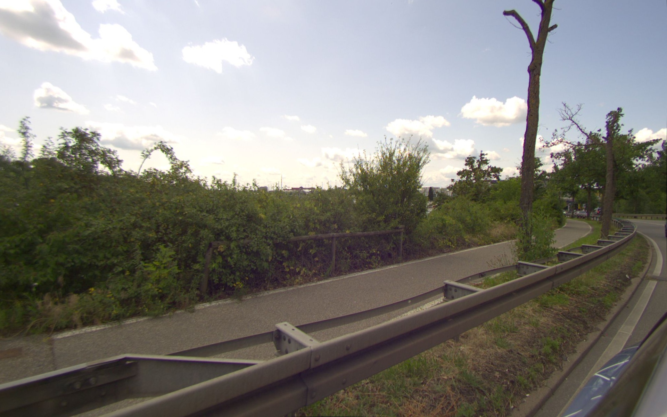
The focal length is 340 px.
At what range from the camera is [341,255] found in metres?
7.04

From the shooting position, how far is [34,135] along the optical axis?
13.6ft

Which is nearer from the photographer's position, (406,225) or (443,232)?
(406,225)

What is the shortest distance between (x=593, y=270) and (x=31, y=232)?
8.94 metres

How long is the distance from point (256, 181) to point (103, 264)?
8.63 ft

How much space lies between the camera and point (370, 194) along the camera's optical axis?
8.28 metres

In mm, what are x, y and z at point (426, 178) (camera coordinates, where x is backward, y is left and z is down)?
(-9600, -2715, -695)

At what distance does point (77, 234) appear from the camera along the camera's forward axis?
3938 millimetres

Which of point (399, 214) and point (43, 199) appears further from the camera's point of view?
point (399, 214)

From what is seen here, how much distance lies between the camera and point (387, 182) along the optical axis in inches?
328

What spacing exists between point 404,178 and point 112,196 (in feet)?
20.3

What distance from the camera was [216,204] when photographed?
504 cm

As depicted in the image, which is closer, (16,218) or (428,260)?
(16,218)

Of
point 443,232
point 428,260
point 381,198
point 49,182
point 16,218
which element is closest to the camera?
point 16,218

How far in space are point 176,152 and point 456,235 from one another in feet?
26.9

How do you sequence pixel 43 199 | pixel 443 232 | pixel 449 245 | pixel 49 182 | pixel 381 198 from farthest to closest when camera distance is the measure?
pixel 443 232, pixel 449 245, pixel 381 198, pixel 49 182, pixel 43 199

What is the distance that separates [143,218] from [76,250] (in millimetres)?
965

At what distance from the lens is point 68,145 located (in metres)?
4.79

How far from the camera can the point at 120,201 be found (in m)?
4.79

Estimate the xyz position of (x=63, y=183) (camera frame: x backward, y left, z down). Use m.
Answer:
(-4.42, 3.40, -0.26)

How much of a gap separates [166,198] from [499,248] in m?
10.1

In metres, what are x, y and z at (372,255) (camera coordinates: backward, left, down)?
(-7.61, -0.95, 1.09)

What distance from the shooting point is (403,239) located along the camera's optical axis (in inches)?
353
